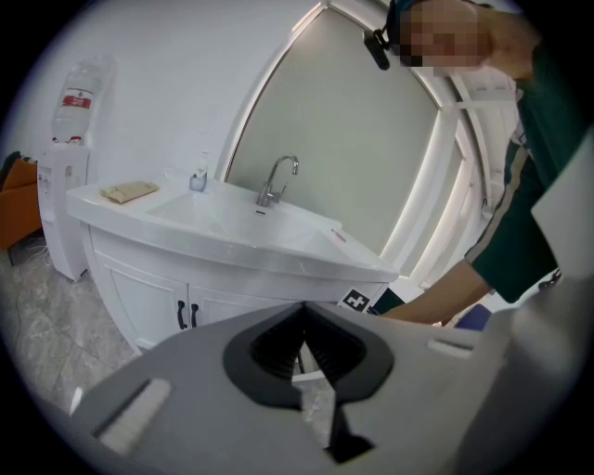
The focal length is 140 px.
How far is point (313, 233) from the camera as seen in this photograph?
0.704m

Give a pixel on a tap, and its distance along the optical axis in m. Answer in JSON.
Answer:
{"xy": [264, 195], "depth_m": 0.607}

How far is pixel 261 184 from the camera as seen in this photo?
0.774m

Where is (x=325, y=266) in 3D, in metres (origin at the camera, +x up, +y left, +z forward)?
(-0.068, -0.061, 0.312)

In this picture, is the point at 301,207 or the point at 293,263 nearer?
the point at 293,263

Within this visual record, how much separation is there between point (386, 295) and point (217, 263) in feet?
2.277

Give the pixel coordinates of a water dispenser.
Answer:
(65, 186)

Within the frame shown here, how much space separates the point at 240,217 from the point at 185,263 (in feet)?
1.176

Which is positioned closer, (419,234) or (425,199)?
(425,199)

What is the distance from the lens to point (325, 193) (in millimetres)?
911

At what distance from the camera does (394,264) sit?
1.277 metres

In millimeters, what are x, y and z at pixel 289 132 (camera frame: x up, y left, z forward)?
(605, 55, 697)

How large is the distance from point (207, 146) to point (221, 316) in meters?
0.676

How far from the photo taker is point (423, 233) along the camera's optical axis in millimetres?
1493

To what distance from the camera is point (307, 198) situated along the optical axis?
2.915 feet

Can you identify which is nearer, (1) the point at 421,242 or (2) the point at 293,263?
(2) the point at 293,263

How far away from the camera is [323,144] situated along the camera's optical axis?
2.535 ft

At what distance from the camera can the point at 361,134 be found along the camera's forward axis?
31.54 inches

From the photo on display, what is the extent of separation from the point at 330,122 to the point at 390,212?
927mm
